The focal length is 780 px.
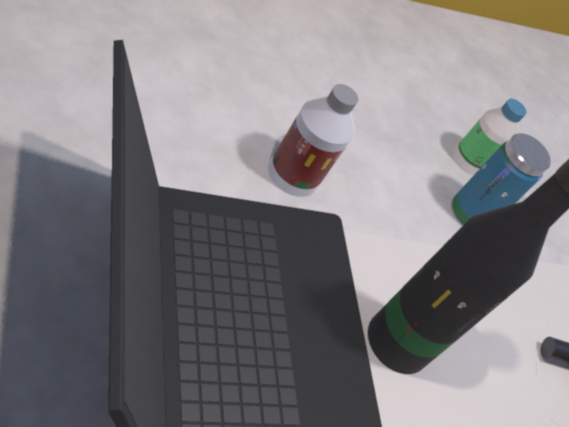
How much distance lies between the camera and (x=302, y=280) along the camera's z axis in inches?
31.98

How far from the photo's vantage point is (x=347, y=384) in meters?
0.759

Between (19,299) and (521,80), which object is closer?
(19,299)

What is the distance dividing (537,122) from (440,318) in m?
0.587

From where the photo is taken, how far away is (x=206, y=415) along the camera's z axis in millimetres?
680

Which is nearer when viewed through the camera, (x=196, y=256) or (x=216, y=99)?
(x=196, y=256)

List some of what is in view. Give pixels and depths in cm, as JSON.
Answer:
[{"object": "bottle", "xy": [473, 273], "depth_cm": 68.0}, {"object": "laptop", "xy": [225, 302], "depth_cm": 75.7}]

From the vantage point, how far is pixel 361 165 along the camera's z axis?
0.977 m

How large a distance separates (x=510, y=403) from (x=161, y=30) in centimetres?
60.7

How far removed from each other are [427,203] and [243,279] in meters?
0.310

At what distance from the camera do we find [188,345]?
2.341 ft

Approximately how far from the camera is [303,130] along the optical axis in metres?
0.835

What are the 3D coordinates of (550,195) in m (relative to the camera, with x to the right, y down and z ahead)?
(0.217, -0.015, 0.627)

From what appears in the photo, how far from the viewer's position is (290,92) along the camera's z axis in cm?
100.5

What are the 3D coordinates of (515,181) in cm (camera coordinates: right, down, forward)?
(27.3, -3.8, 91.2)

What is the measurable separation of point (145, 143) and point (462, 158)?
49.2 centimetres

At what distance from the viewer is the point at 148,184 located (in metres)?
0.717

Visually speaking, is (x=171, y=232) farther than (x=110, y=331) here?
Yes
